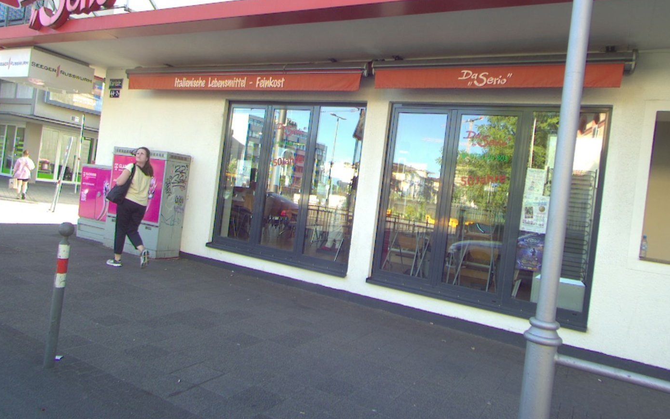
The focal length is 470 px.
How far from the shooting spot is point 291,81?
22.2 feet

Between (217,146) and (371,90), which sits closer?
(371,90)

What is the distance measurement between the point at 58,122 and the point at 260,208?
831 inches

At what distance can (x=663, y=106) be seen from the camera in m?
4.83

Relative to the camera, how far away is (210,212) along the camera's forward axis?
8.01 meters

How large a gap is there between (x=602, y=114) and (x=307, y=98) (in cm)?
390

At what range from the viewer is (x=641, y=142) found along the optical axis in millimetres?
4930

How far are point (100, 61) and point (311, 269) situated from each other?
5.86m

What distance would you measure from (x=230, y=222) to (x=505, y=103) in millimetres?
4705

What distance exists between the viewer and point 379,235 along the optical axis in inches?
251

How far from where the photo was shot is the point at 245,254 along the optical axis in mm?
7514

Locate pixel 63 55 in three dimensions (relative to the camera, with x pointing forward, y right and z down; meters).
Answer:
(8.97, -5.10, -2.78)

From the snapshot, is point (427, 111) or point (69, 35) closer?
point (427, 111)

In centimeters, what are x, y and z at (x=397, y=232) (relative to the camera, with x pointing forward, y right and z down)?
(708, 94, 33)

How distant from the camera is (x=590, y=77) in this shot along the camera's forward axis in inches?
79.5

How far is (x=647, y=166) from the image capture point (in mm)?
4897

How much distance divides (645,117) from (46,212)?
14509 millimetres

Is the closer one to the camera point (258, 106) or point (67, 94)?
point (258, 106)

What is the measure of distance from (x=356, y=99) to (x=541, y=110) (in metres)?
2.45

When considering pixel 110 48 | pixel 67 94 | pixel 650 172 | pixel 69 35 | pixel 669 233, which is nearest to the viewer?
pixel 650 172

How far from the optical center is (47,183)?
84.3ft

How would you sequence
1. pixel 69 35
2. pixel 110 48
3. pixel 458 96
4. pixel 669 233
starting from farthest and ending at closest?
pixel 110 48
pixel 69 35
pixel 669 233
pixel 458 96

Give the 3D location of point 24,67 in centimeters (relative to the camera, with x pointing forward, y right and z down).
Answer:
(857, -557, -244)
